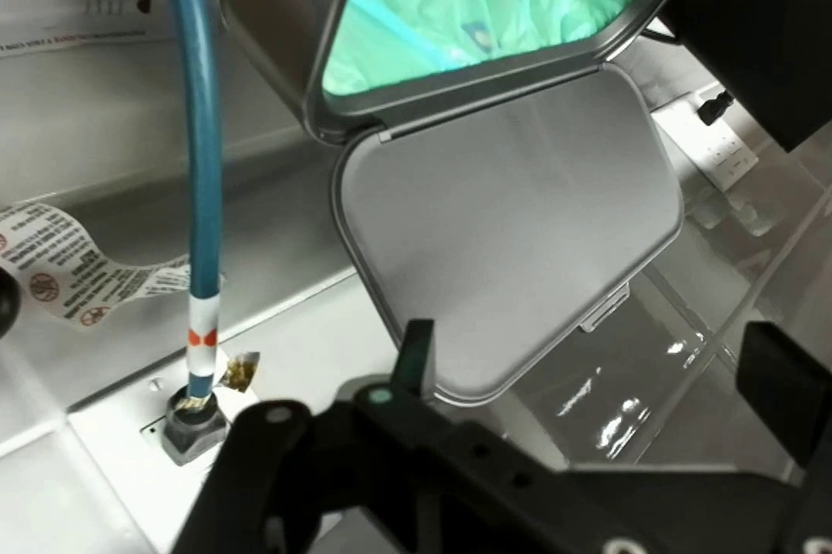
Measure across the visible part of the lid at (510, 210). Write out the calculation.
True size ≈ 10.8 cm
Edge pixels: (468, 111), (564, 336)
Size in the image = sqrt((564 - 468)^2 + (336 - 111)^2) = 245 px
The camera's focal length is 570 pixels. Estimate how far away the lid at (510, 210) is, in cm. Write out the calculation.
Depth = focal length * true size / size in the image = 570 * 10.8 / 245 = 25.1 cm
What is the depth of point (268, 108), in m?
0.399
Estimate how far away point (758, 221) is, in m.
0.630
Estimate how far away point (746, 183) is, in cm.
66.4
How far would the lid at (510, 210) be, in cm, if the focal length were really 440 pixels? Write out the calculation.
Depth = focal length * true size / size in the image = 440 * 10.8 / 245 = 19.4 cm
